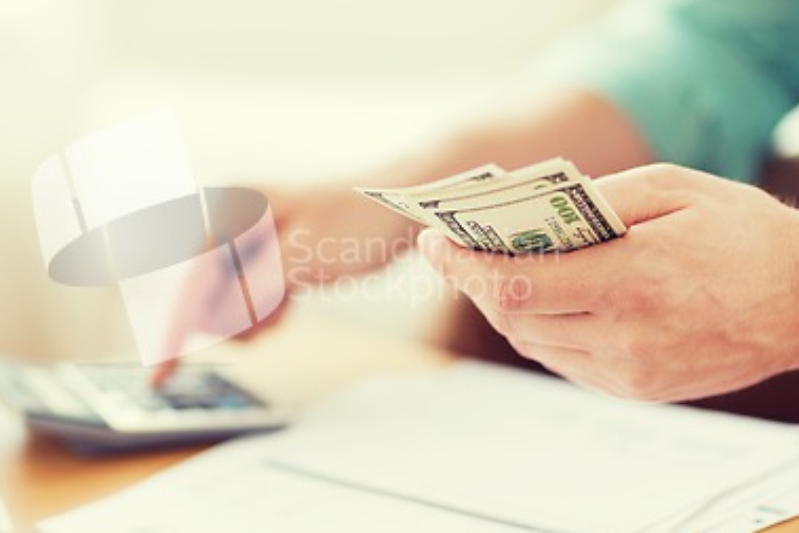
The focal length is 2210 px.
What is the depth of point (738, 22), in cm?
132.1
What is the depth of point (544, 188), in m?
0.886
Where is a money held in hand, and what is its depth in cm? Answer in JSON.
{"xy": [511, 209], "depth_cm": 90.1}
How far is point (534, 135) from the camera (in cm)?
123.7
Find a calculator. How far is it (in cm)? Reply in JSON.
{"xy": [123, 403], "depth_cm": 114.1}
